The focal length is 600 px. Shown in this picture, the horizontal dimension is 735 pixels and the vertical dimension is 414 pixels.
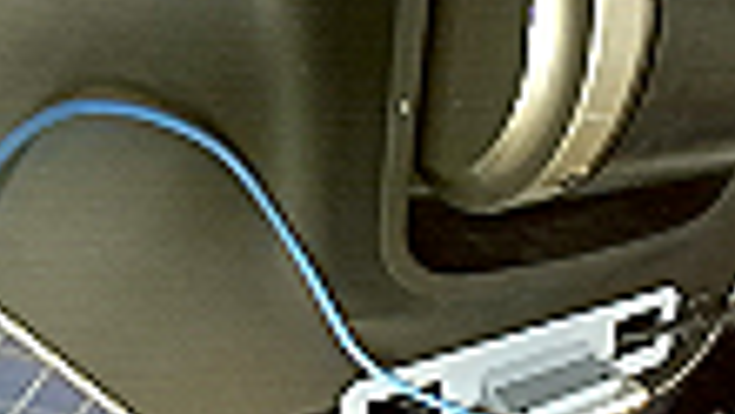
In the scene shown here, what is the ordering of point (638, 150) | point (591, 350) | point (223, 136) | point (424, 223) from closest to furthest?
point (638, 150) < point (223, 136) < point (424, 223) < point (591, 350)

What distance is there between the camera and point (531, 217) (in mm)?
285

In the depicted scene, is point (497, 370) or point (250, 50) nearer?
point (250, 50)

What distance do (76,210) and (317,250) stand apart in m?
0.082

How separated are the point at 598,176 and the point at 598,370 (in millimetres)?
167

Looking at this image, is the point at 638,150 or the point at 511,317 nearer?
the point at 638,150

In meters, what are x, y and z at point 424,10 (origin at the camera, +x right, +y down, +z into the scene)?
(0.017, -0.060, 0.180)

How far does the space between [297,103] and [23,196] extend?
8.8 centimetres

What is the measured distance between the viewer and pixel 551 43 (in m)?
0.149

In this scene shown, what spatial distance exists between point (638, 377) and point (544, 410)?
10.9 centimetres

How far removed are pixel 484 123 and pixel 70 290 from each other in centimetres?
14.1

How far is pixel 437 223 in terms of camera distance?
0.263 metres

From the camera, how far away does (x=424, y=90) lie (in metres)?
0.199

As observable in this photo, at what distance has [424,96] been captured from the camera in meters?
0.200

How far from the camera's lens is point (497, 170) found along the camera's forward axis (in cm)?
17.5

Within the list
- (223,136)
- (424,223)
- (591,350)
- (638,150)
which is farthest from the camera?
(591,350)

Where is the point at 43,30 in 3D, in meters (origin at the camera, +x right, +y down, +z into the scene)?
(-0.091, -0.050, 0.175)

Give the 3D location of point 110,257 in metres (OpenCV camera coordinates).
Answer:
(-0.083, 0.016, 0.200)

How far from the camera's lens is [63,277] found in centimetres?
19.5

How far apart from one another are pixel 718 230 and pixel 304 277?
257 millimetres

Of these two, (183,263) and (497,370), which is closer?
(183,263)

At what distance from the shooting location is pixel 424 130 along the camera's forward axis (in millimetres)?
203

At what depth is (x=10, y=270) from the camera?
0.618 feet
